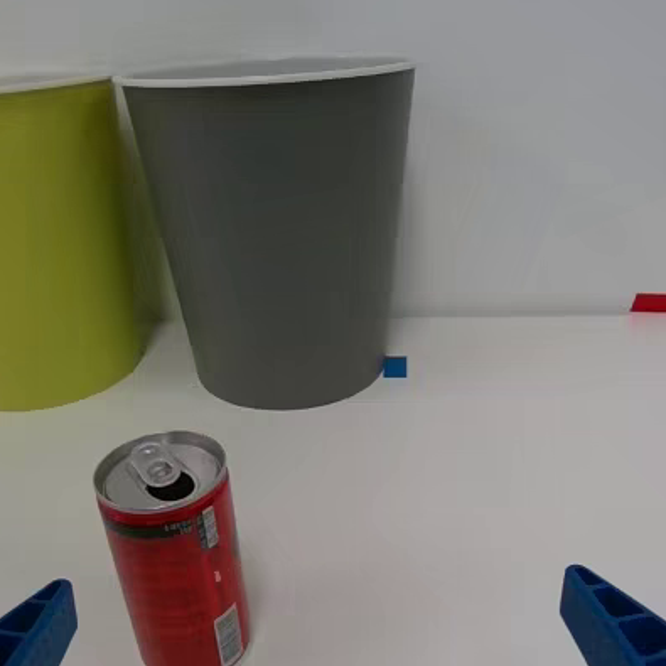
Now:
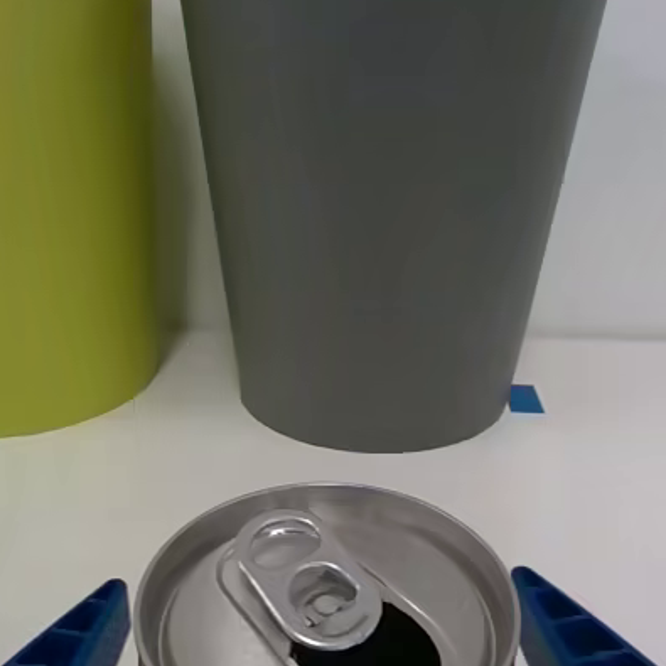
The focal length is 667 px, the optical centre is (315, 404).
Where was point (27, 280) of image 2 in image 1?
[46, 306]
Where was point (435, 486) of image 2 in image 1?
[314, 430]
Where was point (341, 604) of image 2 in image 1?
[166, 472]
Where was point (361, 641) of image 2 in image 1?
[170, 484]
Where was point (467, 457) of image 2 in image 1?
[342, 410]
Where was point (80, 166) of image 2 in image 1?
[75, 230]
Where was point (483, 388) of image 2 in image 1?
[352, 364]
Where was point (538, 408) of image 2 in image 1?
[404, 374]
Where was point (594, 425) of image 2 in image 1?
[437, 385]
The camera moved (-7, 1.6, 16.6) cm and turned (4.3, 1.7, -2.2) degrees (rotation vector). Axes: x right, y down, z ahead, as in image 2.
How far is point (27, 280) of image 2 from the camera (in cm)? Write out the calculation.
In image 1: (46, 306)
Lens distortion: small
Corrected for the turn = (46, 306) rotated by (-4.3, -1.7, 2.2) degrees = (28, 345)
Shift in y = 345 − 280 = 65 px
Pixels from centre = 345 − 404 = -59 px
Depth = (focal length × move down − pixels from centre × move ahead) ÷ shift = (667 × 1.6 − (-59) × 16.6) ÷ 65 = (1067.2 − (-979.4)) ÷ 65 = 2046.6 ÷ 65 = 31.5 cm
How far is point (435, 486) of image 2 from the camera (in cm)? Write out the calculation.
In image 1: (314, 430)
Lens distortion: small
Corrected for the turn = (314, 430) rotated by (-4.3, -1.7, 2.2) degrees = (292, 480)
Shift in x = 292 − 435 = -143 px
Pixels from centre = 292 − 315 = -23 px
Depth = (focal length × move right − pixels from centre × move ahead) ÷ shift = (667 × (-7) − (-23) × 16.6) ÷ (-143) = (-4669 − (-381.8)) ÷ (-143) = -4287.2 ÷ (-143) = 30.0 cm
